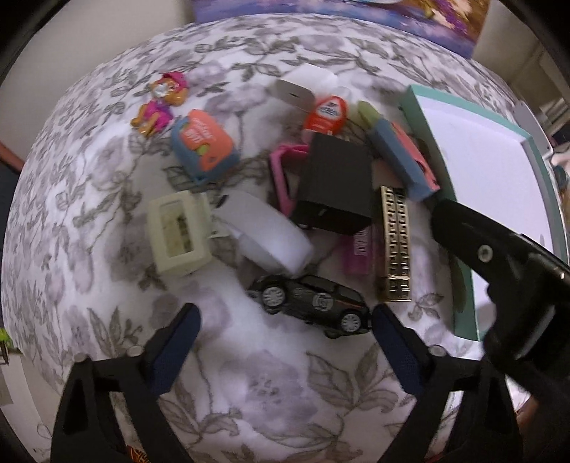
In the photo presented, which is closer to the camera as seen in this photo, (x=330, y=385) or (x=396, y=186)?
(x=330, y=385)

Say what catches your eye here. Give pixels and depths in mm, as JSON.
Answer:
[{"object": "small black toy car", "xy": [309, 302], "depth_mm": 110}, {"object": "white tape roll", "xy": [265, 237], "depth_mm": 103}]

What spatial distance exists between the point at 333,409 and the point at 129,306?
17.5cm

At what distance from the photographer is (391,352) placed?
0.08 meters

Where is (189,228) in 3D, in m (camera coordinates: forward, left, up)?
(0.126, 0.059, 0.010)

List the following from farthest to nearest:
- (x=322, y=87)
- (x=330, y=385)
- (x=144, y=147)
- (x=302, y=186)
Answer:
1. (x=144, y=147)
2. (x=322, y=87)
3. (x=330, y=385)
4. (x=302, y=186)

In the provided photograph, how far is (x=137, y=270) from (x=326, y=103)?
0.20m

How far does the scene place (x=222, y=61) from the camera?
0.18m

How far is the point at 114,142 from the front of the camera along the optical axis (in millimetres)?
173

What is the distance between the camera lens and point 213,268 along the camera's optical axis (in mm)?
144

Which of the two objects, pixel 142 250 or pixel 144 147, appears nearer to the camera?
pixel 142 250

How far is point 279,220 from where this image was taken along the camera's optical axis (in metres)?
0.10

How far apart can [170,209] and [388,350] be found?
0.15 metres

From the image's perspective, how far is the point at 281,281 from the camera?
0.11m

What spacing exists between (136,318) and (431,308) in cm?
22.9

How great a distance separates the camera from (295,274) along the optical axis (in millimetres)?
119

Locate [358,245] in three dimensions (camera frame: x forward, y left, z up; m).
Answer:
(0.133, -0.047, -0.001)

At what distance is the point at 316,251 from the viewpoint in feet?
0.47
